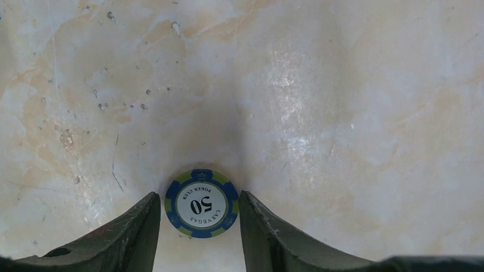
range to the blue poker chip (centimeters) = 15
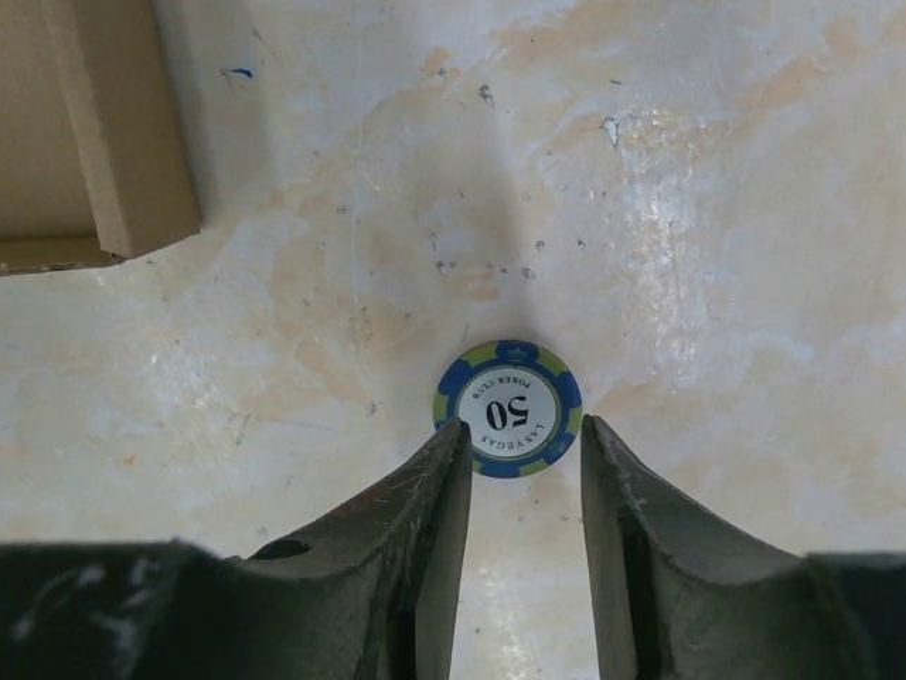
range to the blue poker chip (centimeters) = 16
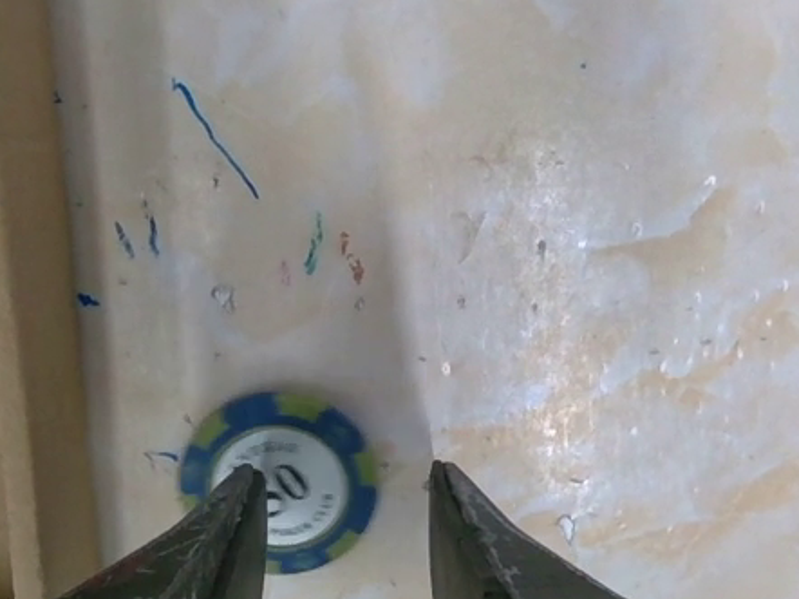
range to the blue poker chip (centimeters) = 15
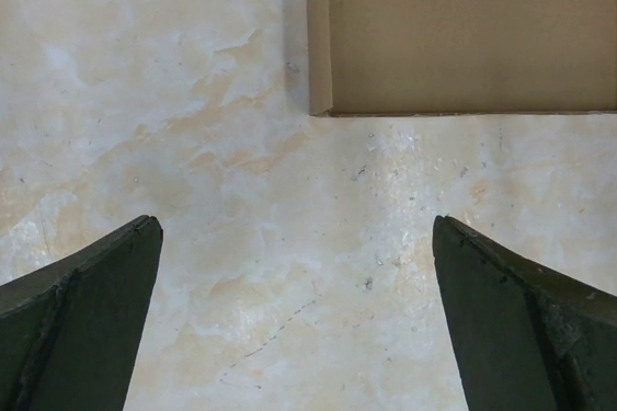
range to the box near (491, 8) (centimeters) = 27
